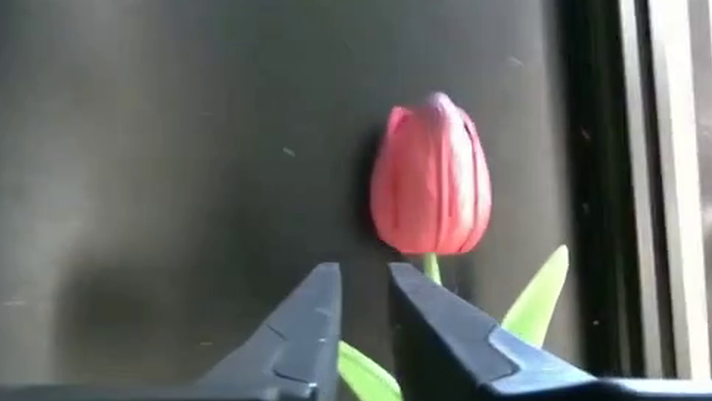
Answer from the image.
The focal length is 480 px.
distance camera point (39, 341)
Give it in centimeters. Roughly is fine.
~14 cm

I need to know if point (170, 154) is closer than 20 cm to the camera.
Yep

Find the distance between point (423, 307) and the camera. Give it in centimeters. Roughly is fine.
~8 cm

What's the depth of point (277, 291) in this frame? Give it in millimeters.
~159 mm

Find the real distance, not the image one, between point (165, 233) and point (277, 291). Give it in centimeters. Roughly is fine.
~4 cm

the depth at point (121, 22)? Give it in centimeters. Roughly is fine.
~15 cm

